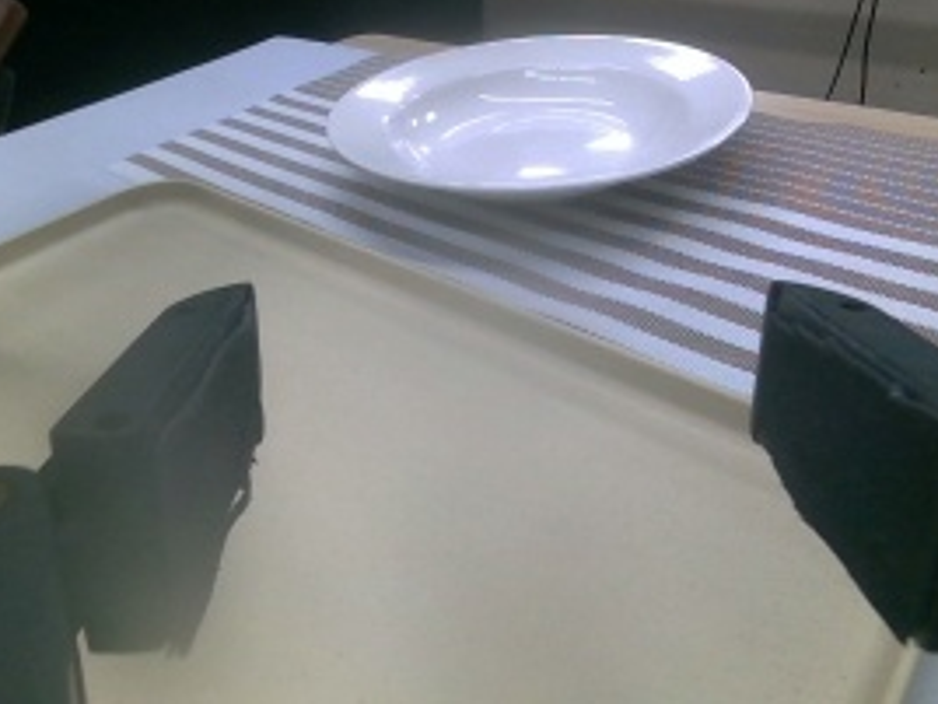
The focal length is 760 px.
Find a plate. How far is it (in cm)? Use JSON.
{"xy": [551, 117], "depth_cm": 43.2}
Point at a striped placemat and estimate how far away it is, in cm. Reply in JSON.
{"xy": [922, 222], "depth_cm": 31.8}
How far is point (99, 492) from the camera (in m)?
0.066
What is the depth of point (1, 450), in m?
0.251
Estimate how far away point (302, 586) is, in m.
0.195
